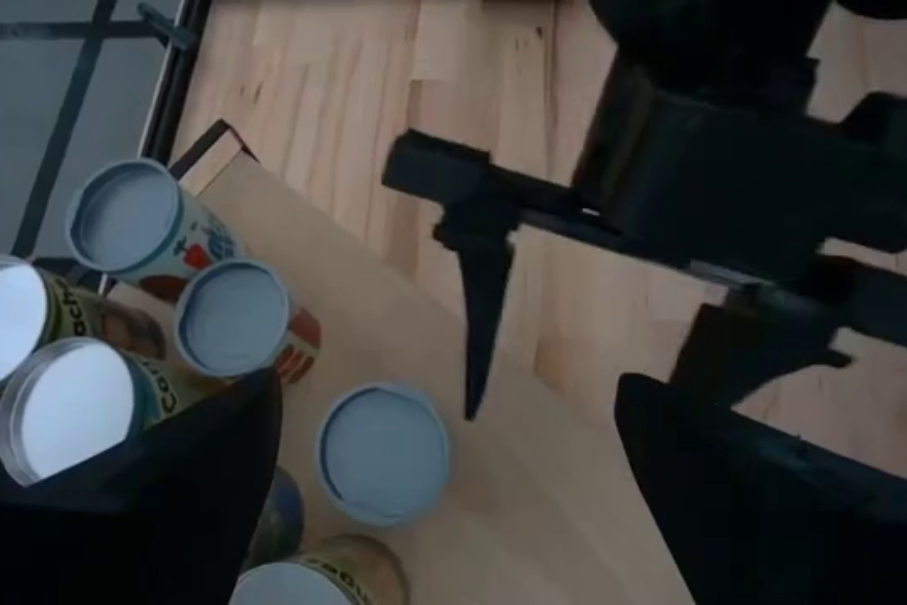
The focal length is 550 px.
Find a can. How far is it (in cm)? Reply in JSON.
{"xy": [145, 234], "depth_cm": 27.7}
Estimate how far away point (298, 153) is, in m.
0.542
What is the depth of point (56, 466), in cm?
22.7
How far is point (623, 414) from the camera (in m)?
0.106
